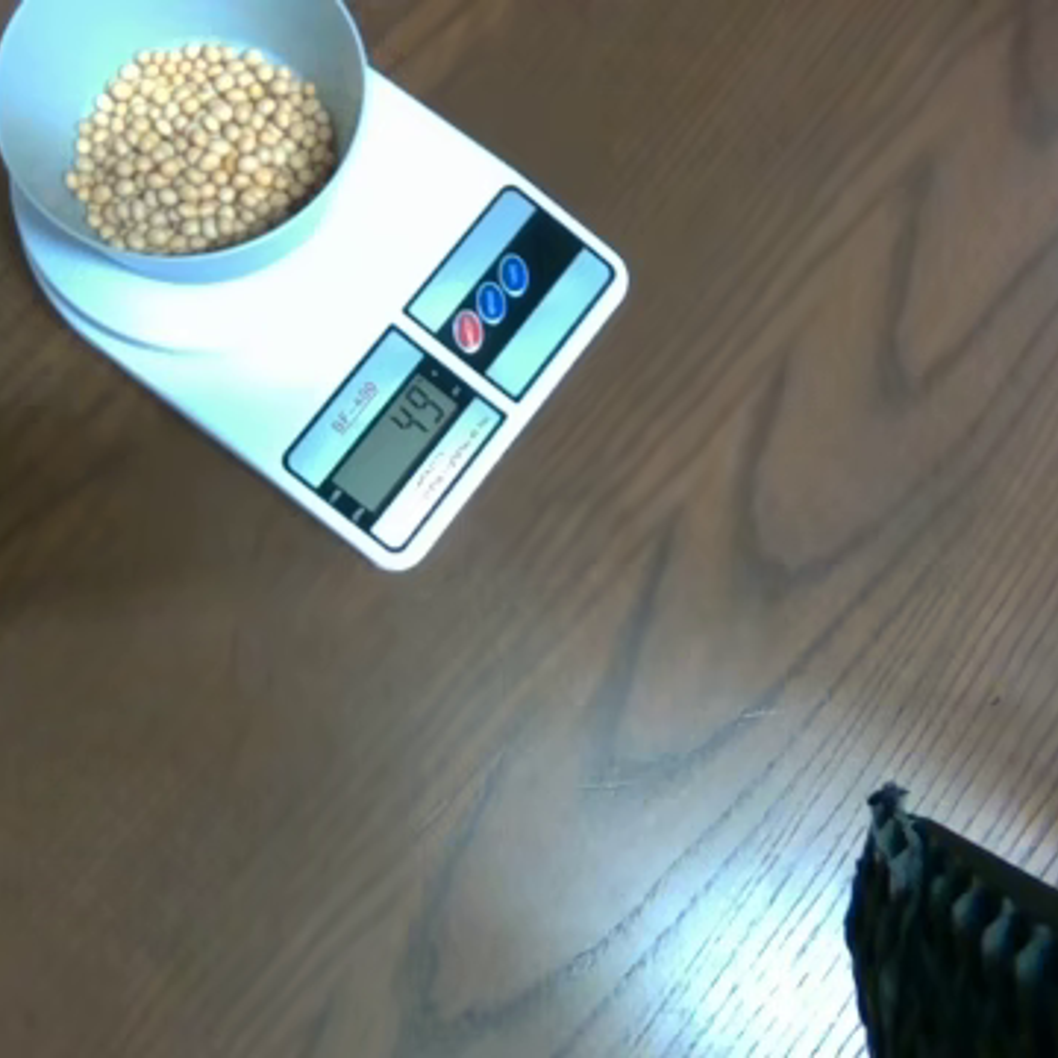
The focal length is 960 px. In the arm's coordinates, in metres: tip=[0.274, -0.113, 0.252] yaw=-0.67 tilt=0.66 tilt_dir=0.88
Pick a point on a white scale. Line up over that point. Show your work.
White scale: at (365, 362)
Where the gripper would land: (396, 766)
Offset right in the picture ≈ -0.013 m
Offset up in the picture ≈ 0.145 m
Picture right, in the arm's axes = (cos(yaw), sin(yaw)) = (cos(-0.67), sin(-0.67)) = (0.784, -0.621)
Picture up, in the arm's axes = (-sin(yaw), cos(yaw)) = (0.621, 0.784)
Move = offset right * picture right + offset up * picture up = -0.013 * (0.784, -0.621) + 0.145 * (0.621, 0.784) = (0.080, 0.122) m
Goal = tip + move = (0.274, -0.113) + (0.080, 0.122) = (0.354, 0.009) m
Distance to move = sqrt(0.080^2 + 0.122^2) = 0.146 m
Lined up before the move (within 0.02 m)? 0.146 >= 0.02, so no
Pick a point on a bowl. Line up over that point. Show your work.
Bowl: at (33, 92)
Where the gripper would land: (396, 766)
Offset right in the picture ≈ -0.125 m
Offset up in the picture ≈ 0.219 m
Picture right, in the arm's axes = (cos(yaw), sin(yaw)) = (cos(-0.67), sin(-0.67)) = (0.784, -0.621)
Picture up, in the arm's axes = (-sin(yaw), cos(yaw)) = (0.621, 0.784)
Move = offset right * picture right + offset up * picture up = -0.125 * (0.784, -0.621) + 0.219 * (0.621, 0.784) = (0.038, 0.249) m
Goal = tip + move = (0.274, -0.113) + (0.038, 0.249) = (0.312, 0.136) m
Distance to move = sqrt(0.038^2 + 0.249^2) = 0.252 m
Lined up before the move (within 0.02 m)? 0.252 >= 0.02, so no
